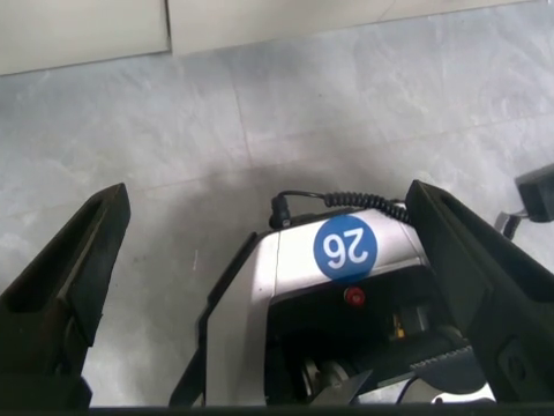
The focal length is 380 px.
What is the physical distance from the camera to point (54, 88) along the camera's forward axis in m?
0.620

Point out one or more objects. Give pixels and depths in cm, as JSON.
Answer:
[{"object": "grey floor tiles", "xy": [105, 127], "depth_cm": 64.2}]

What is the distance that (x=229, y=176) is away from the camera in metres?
0.703

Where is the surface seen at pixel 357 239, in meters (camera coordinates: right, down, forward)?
(0.103, 0.043, 0.499)

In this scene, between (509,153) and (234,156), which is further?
(509,153)

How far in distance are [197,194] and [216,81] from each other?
0.736 ft

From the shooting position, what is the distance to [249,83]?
2.388ft

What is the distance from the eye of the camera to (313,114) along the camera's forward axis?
29.86 inches

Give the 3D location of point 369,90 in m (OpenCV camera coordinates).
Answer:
(0.192, -0.246, 0.799)

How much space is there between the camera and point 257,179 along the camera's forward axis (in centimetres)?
71.9

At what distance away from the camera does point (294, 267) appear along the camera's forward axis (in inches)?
18.70

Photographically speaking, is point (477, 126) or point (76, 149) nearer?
point (76, 149)

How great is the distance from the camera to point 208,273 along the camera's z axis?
0.676 metres

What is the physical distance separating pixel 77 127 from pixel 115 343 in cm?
39.3

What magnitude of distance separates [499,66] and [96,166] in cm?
91.4

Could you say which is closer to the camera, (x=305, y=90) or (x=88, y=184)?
(x=88, y=184)

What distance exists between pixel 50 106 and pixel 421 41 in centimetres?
77.9

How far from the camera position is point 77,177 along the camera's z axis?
625mm
